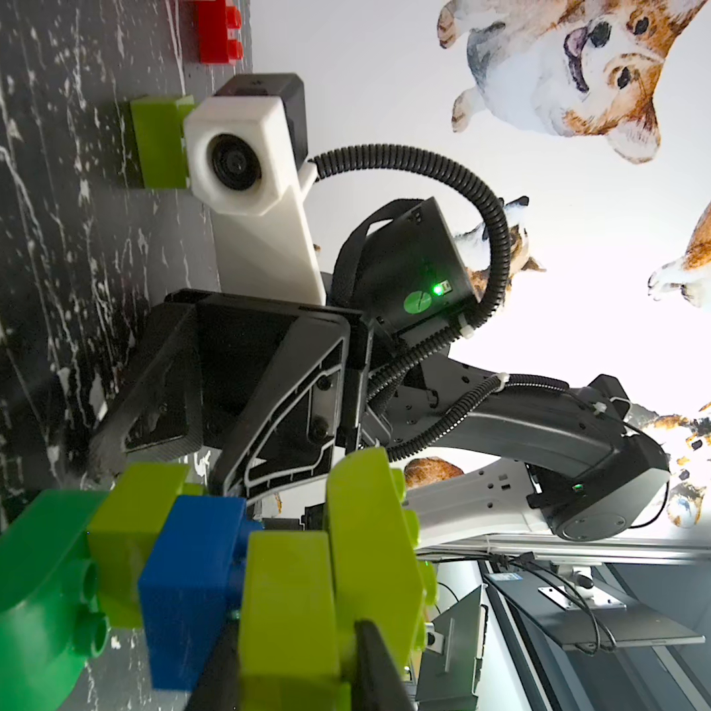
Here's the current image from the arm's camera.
> How wide is the blue brick at [184, 586] where the fingers would close on it (mm)? Just the number.
21
> How far into the scene is the blue brick at [184, 586], counting from the camera (mm)? Just the number.
102
